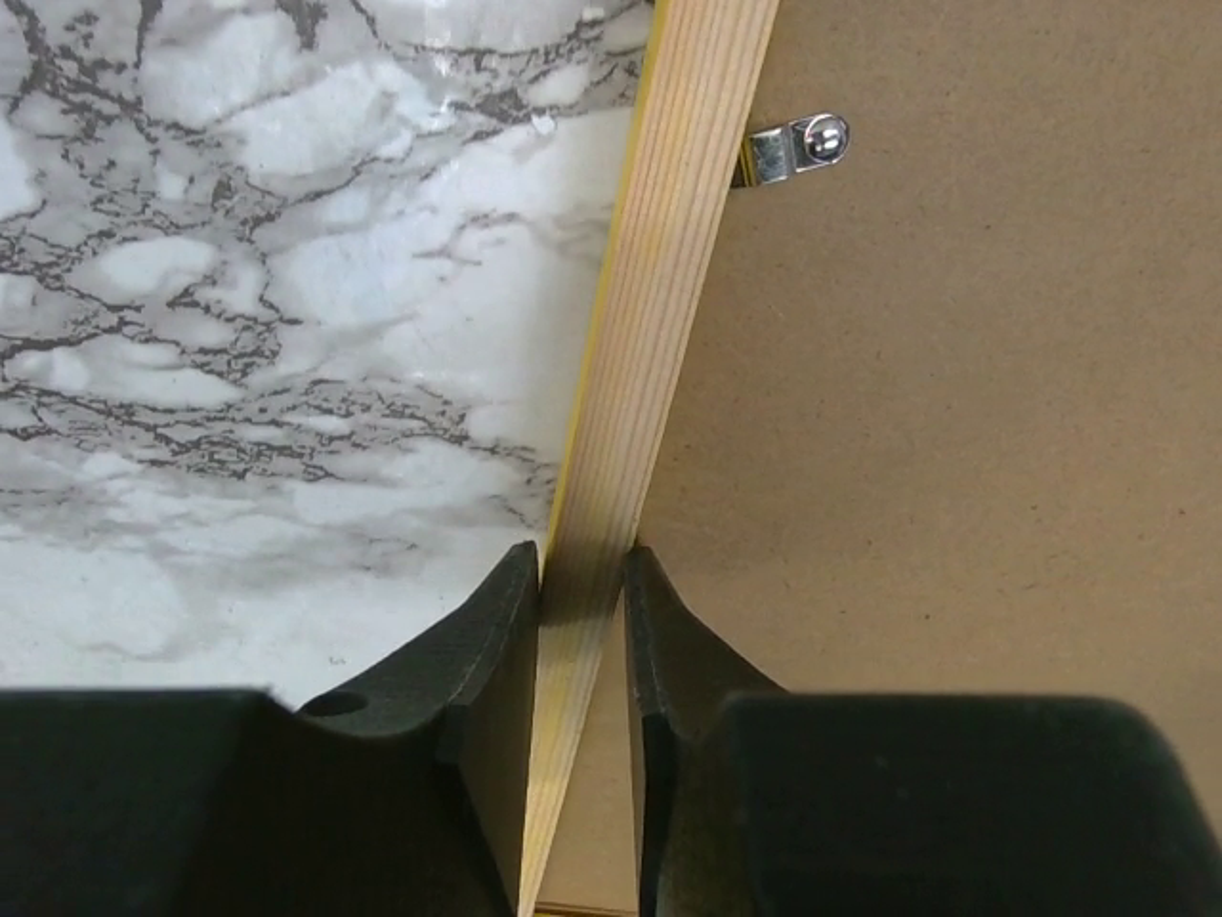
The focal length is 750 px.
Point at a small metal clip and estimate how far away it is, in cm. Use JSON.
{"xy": [804, 144], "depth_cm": 11.4}
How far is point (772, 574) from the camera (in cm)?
15.6
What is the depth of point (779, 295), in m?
0.13
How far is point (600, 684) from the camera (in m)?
0.17
